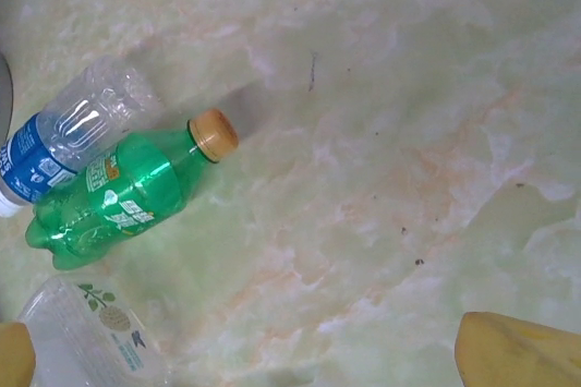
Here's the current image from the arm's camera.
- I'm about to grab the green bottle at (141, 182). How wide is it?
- Approximately 5.4 centimetres.
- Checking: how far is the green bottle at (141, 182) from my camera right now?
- 25.6 centimetres from the camera.
